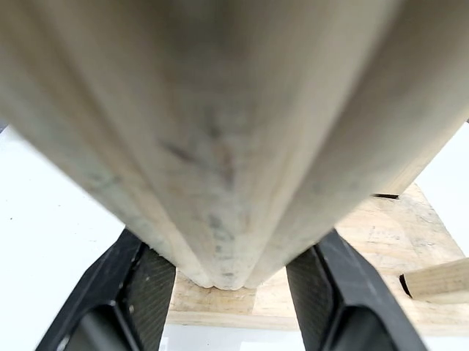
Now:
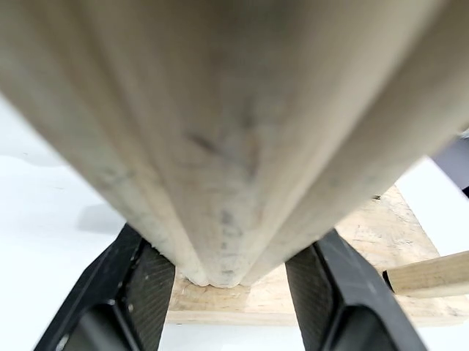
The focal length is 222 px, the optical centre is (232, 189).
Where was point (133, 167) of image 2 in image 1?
moved
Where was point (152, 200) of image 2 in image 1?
moved
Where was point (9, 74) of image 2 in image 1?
out of view
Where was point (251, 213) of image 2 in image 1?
moved
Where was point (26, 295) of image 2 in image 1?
out of view
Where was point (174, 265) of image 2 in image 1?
on the gripper
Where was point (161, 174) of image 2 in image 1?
moved
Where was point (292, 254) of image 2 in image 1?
on the gripper
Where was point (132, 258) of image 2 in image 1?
on the gripper
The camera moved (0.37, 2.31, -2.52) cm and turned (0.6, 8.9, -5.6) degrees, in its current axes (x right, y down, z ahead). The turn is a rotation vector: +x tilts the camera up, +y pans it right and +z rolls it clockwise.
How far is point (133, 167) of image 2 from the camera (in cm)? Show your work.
In image 1: it moved, so can't triangulate
Depth by eye ≈ 4.4 cm
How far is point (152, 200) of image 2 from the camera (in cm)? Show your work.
In image 1: it moved, so can't triangulate
Depth by eye ≈ 5.2 cm
